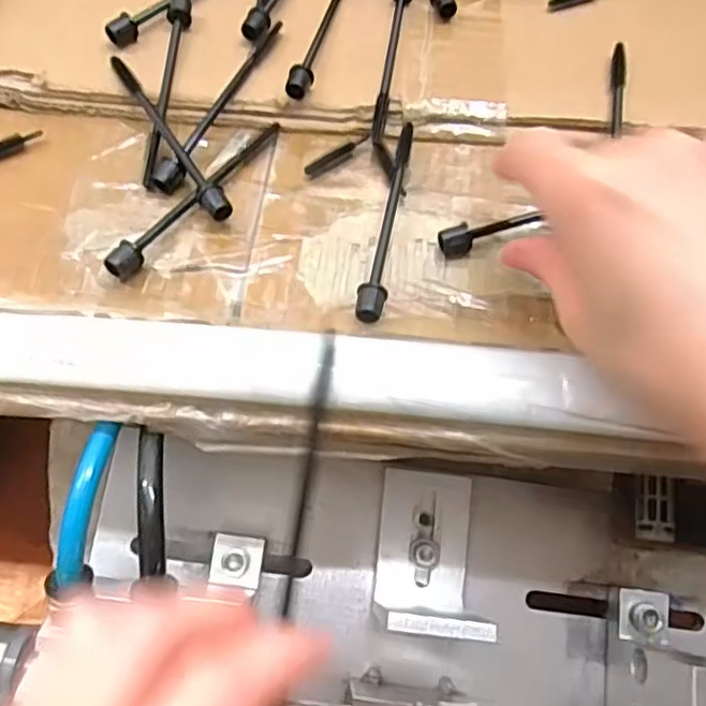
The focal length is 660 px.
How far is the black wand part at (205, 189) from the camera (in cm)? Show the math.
Edges: (116, 56), (224, 221)
Actual size ≈ 8.2 cm
Apparent size = √((224 - 116)² + (221 - 56)²) = 197 px
Distance = focal length × actual size / apparent size = 660 × 8.2 / 197 = 27.5 cm
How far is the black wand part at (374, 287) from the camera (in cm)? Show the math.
Edges: (403, 125), (370, 323)
Actual size ≈ 7.9 cm
Apparent size = √((403 - 370)² + (323 - 125)²) = 201 px
Distance = focal length × actual size / apparent size = 660 × 7.9 / 201 = 25.9 cm
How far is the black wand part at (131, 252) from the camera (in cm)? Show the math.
Edges: (116, 278), (274, 123)
Actual size ≈ 8.9 cm
Apparent size = √((274 - 116)² + (278 - 123)²) = 221 px
Distance = focal length × actual size / apparent size = 660 × 8.9 / 221 = 26.6 cm
